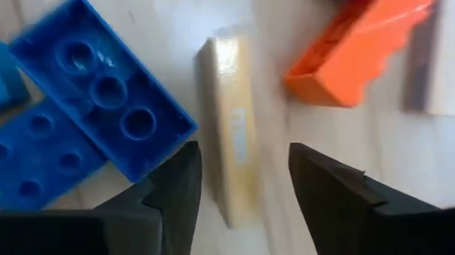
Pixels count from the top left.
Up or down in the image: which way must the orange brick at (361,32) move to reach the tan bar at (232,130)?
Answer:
down
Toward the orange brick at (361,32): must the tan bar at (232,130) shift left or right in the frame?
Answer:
right
